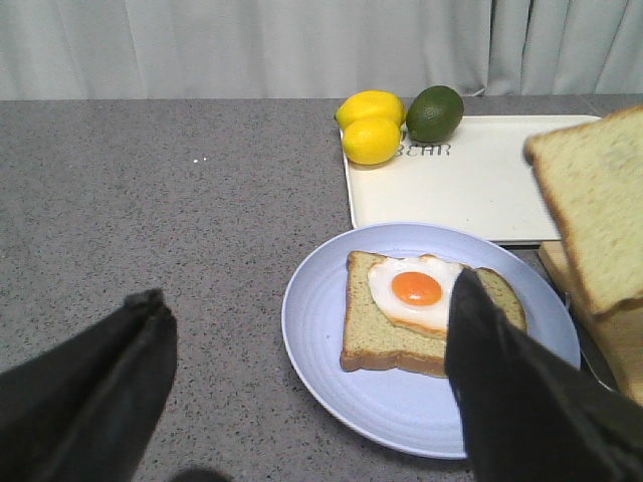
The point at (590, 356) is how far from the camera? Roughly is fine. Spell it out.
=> fifteen inches
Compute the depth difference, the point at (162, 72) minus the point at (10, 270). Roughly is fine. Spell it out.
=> ten inches
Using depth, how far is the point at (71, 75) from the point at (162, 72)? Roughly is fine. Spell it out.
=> five inches
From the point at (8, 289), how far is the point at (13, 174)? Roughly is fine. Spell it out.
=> eight inches
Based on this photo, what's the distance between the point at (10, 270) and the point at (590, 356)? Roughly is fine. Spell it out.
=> twenty inches
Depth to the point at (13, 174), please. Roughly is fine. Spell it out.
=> twenty-three inches
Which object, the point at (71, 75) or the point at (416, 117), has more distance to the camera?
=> the point at (71, 75)
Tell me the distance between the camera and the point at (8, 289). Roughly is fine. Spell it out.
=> eighteen inches
